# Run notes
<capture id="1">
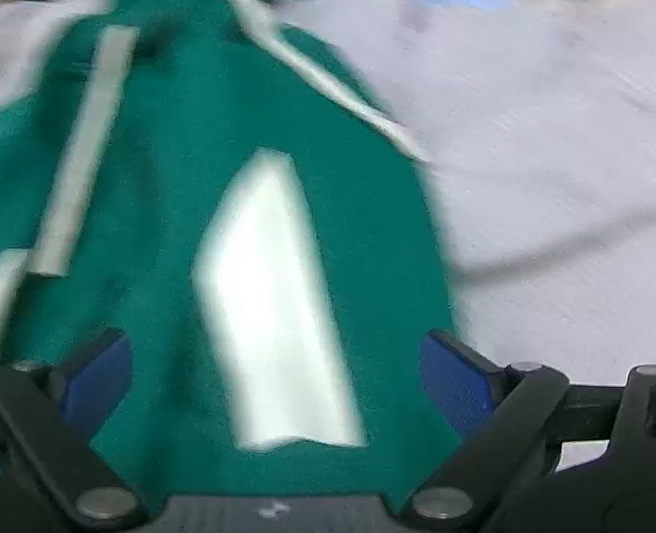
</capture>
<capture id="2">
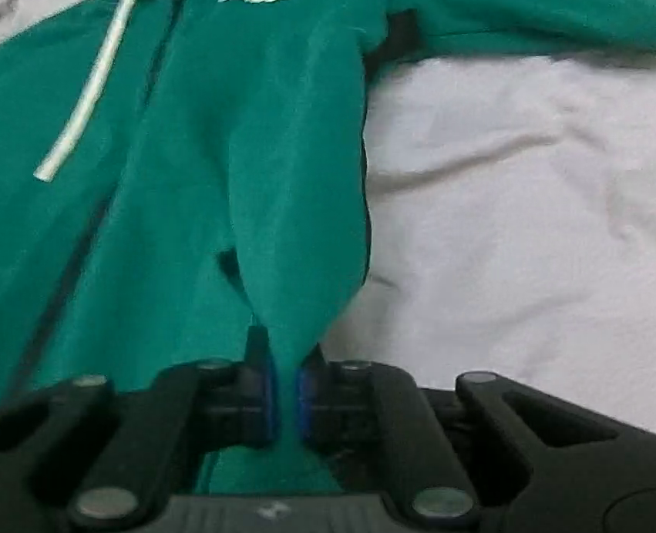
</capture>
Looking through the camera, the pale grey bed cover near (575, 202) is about 31.4cm away.
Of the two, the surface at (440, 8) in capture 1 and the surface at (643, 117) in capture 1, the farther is the surface at (440, 8) in capture 1.
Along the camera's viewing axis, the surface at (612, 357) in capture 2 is 25.9cm out.
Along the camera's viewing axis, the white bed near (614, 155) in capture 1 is 29.3cm out.
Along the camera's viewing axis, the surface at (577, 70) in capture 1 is 35.4cm out.
